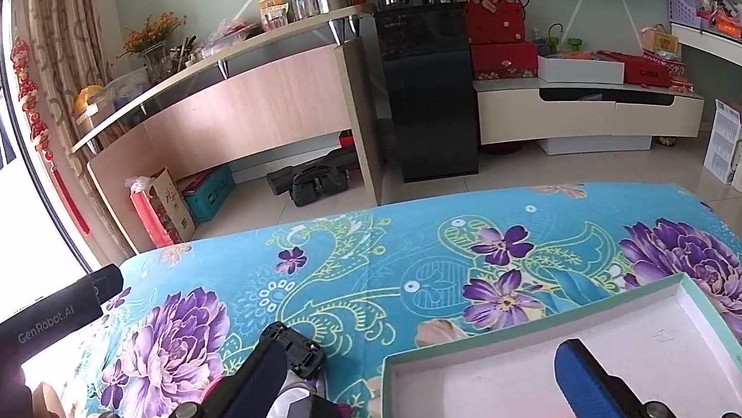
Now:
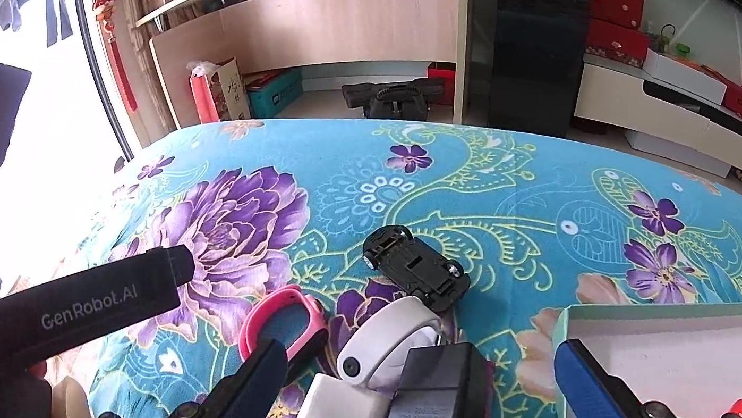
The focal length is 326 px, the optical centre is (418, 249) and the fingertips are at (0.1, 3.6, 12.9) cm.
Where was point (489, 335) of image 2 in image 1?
[348, 385]
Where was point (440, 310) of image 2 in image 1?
[307, 375]
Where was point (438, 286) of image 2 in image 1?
[302, 360]
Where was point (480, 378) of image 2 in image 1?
[329, 416]
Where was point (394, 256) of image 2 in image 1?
[277, 344]
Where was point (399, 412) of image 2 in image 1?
out of view
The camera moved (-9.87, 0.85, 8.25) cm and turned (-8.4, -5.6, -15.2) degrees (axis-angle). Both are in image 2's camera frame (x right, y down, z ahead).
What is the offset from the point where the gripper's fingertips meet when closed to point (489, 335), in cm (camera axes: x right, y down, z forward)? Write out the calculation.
In image 1: (348, 385)
Lens distortion: too large to triangulate
Depth ≈ 18.8 cm
Right of the camera ≈ 4.3 cm
Down from the camera ≈ 5.2 cm
From the fingertips = (right, down, depth) - fingertips = (4.3, 5.2, 18.8) - (0.1, 3.6, 12.9) = (4.2, 1.6, 5.9) cm
Between the fingers? no
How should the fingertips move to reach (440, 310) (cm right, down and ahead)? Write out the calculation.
In image 1: (307, 375)
Lens distortion: too large to triangulate
Depth ≈ 17.9 cm
Right of the camera = (x - centre x) × depth / focal length = (440 - 418) × 17.9 / 326 = 1.2 cm
Down from the camera = (y - centre y) × depth / focal length = (310 - 249) × 17.9 / 326 = 3.3 cm
From the fingertips = (right, down, depth) - fingertips = (1.2, 3.3, 17.9) - (0.1, 3.6, 12.9) = (1.1, -0.3, 5.0) cm
Between the fingers? no
